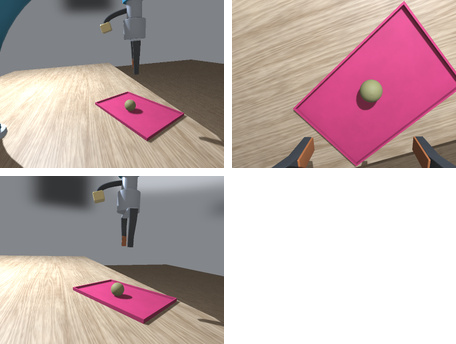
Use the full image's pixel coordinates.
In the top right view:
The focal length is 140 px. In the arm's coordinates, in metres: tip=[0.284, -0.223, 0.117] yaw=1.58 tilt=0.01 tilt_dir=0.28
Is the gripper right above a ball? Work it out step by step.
Ball: pixel (371, 90)
Spot straight below the gripper: (362, 96)
Offset right in the picture ≈ 0.015 m
Offset up in the picture ≈ 0.023 m
Picture right, in the arm's axes = (cos(yaw), sin(yaw)) = (cos(1.58), sin(1.58)) = (-0.009, 1.000)
Picture up, in the arm's axes = (-sin(yaw), cos(yaw)) = (-1.000, -0.009)
Move = offset right × picture right + offset up × picture up = 0.015 × (-0.009, 1.000) + 0.023 × (-1.000, -0.009) = (-0.023, 0.015) m
New position = tip + move = (0.284, -0.223) + (-0.023, 0.015) = (0.261, -0.208) m
Distance to move = √((-0.023)² + 0.015²) = 0.027 m
Lined up (within 0.02 m)? 0.027 ≥ 0.02, so no
